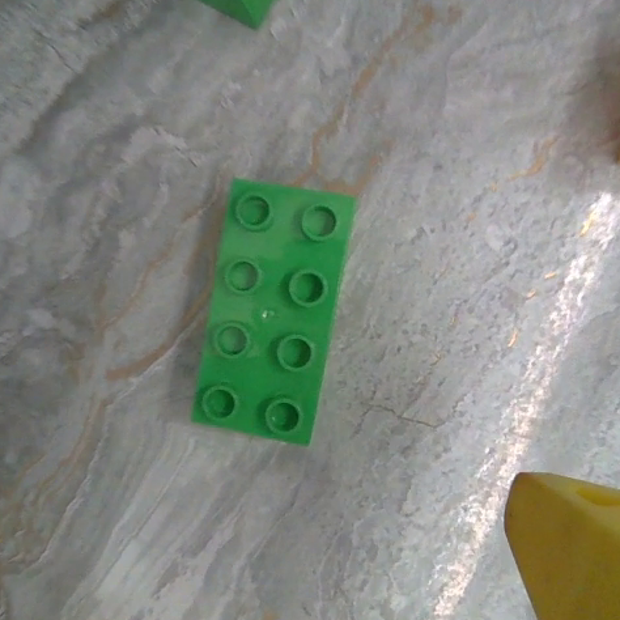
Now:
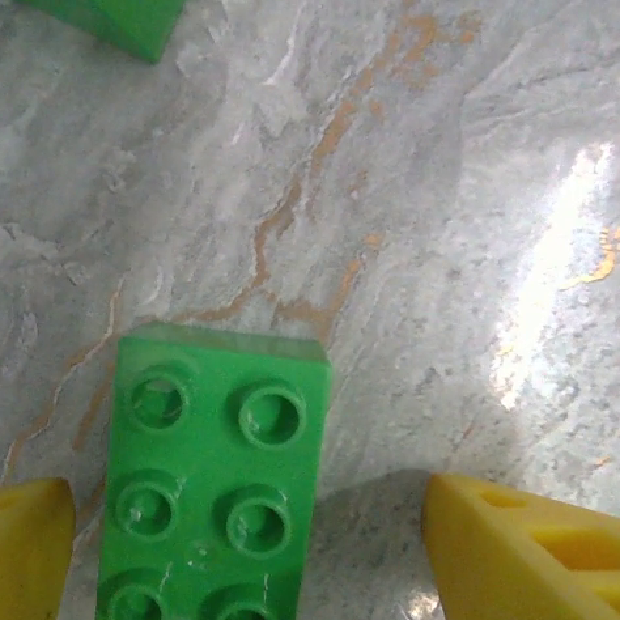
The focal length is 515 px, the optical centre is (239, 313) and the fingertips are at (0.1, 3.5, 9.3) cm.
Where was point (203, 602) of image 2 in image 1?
[270, 342]
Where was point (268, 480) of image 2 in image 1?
[315, 264]
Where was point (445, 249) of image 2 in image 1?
[433, 151]
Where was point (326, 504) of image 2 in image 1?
[348, 317]
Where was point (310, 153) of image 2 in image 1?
[351, 88]
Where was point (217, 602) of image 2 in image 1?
[280, 338]
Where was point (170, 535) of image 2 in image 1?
[255, 292]
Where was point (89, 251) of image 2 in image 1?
[206, 145]
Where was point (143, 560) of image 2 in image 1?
[237, 307]
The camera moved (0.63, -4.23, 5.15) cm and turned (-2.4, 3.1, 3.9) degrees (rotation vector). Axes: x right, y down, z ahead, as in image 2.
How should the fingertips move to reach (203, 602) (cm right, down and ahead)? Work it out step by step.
Same point in image 1: (270, 342)
Lens distortion: small
With the camera's turn undone = (270, 342) rotated by (2.4, -3.1, -3.9) degrees = (243, 319)
Shift in y = 319 - 602 = -283 px
Pixels from centre = 319 - 313 = 6 px
Depth = (focal length · move down - pixels from centre · move ahead) / shift = (515 · (-4.23) - 6 · 5.15) / (-283) = (-2178.45 - 30.9) / (-283) = -2209.35 / (-283) = 7.8 cm
Right of the camera = (x - centre x) · depth / focal length = (203 - 239) · 7.8 / 515 = -0.5 cm
Down from the camera = (y - centre y) · depth / focal length = (602 - 313) · 7.8 / 515 = 4.4 cm
Offset = (right, down, depth) - fingertips = (-0.5, 4.4, 7.8) - (0.1, 3.5, 9.3) = (-0.6, 0.9, -1.5) cm
Between the fingers? yes
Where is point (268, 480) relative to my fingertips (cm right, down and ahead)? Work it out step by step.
Same point in image 1: (315, 264)
Lens distortion: small
With the camera's turn undone = (315, 264) rotated by (2.4, -3.1, -3.9) degrees = (283, 238)
Shift in y = 238 - 480 = -242 px
Pixels from centre = 238 - 313 = -75 px
Depth = (focal length · move down - pixels from centre · move ahead) / shift = (515 · (-4.23) - (-75) · 5.15) / (-242) = (-2178.45 - (-386.25)) / (-242) = -1792.2 / (-242) = 7.4 cm
Right of the camera = (x - centre x) · depth / focal length = (268 - 239) · 7.4 / 515 = 0.4 cm
Down from the camera = (y - centre y) · depth / focal length = (480 - 313) · 7.4 / 515 = 2.4 cm
Offset = (right, down, depth) - fingertips = (0.4, 2.4, 7.4) - (0.1, 3.5, 9.3) = (0.3, -1.1, -1.9) cm
Between the fingers? maybe
